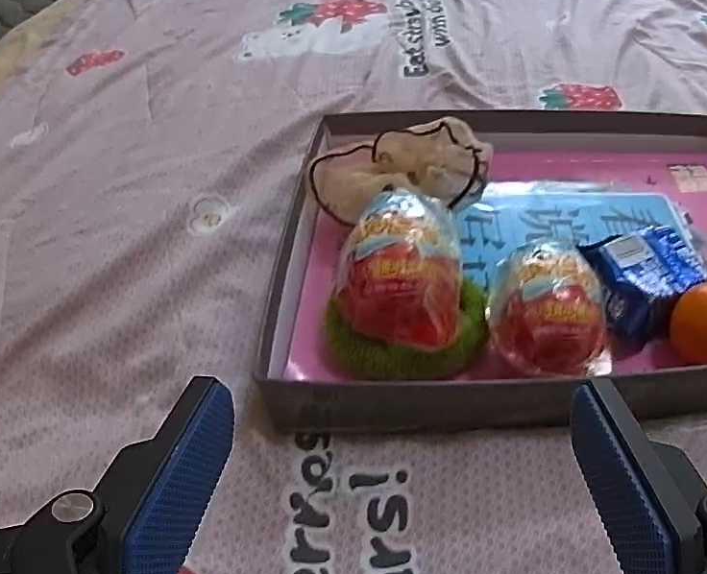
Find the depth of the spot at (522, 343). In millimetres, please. The distance from the camera to the spot at (522, 343) is 236 millimetres.
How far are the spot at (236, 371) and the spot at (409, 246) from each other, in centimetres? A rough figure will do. The straight-line distance between the spot at (236, 371) and the spot at (409, 246) is 11 centimetres.
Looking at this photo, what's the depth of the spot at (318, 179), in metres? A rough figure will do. In camera coordinates, the spot at (318, 179) has a depth of 0.34 metres.
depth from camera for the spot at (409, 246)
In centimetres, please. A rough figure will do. From the lens, the spot at (409, 246) is about 25 centimetres away.
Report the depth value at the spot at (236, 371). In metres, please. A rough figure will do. Along the camera's viewing axis, the spot at (236, 371) is 0.28 metres out.
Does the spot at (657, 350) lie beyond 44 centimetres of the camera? nope
